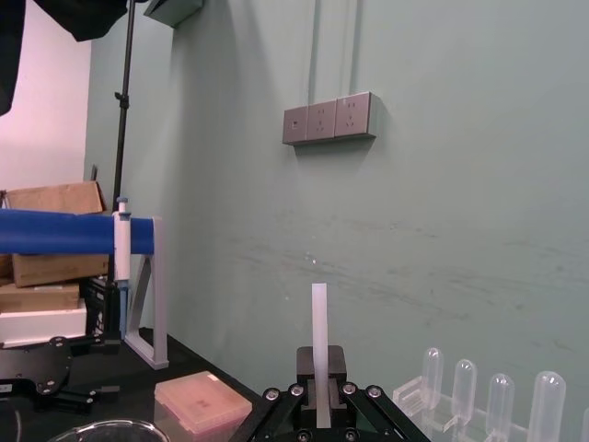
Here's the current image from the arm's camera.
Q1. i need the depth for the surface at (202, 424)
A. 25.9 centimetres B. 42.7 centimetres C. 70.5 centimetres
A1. B. 42.7 centimetres

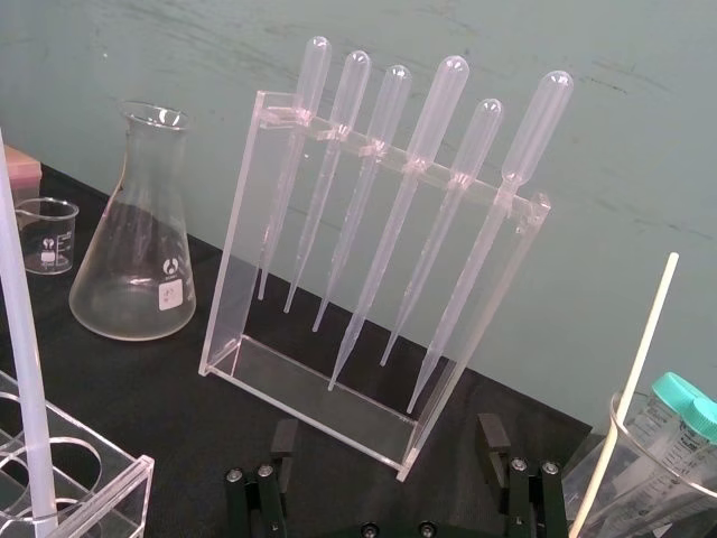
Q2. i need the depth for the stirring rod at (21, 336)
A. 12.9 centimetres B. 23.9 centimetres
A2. A. 12.9 centimetres

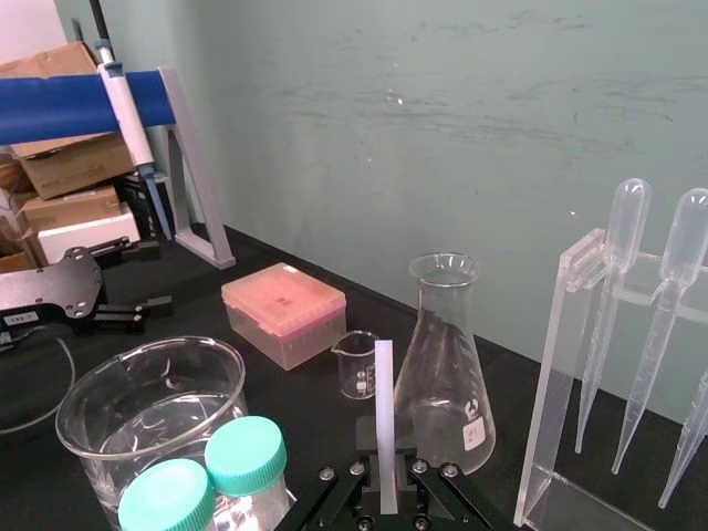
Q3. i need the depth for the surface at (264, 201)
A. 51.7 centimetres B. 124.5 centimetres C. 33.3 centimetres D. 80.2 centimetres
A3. B. 124.5 centimetres

